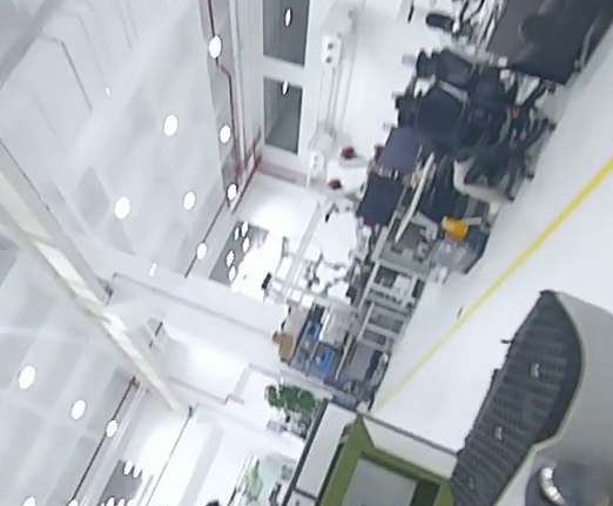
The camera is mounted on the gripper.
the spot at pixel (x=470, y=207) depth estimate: 4.17 m
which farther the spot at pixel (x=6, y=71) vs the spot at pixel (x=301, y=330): The spot at pixel (x=301, y=330)
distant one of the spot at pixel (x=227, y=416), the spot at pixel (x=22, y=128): The spot at pixel (x=227, y=416)
